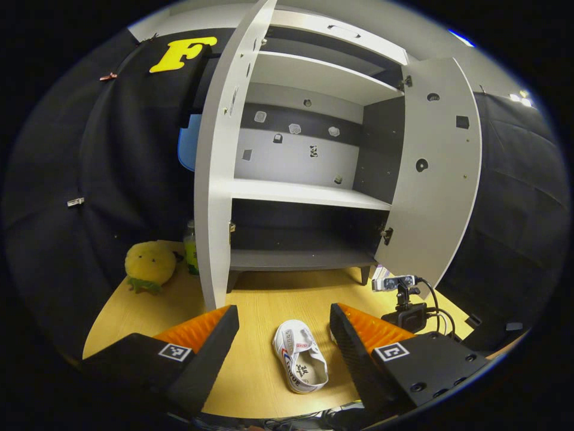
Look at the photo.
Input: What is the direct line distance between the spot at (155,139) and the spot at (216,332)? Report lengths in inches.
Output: Straight line: 33.4 in.
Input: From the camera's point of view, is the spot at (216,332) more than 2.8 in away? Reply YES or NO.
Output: YES
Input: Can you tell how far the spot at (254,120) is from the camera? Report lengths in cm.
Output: The spot at (254,120) sits about 61.1 cm away.
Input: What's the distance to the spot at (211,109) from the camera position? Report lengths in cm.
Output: Depth: 13.4 cm.
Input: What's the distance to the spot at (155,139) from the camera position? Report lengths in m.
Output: It's 0.605 m away.
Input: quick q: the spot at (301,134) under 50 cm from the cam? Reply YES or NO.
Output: NO
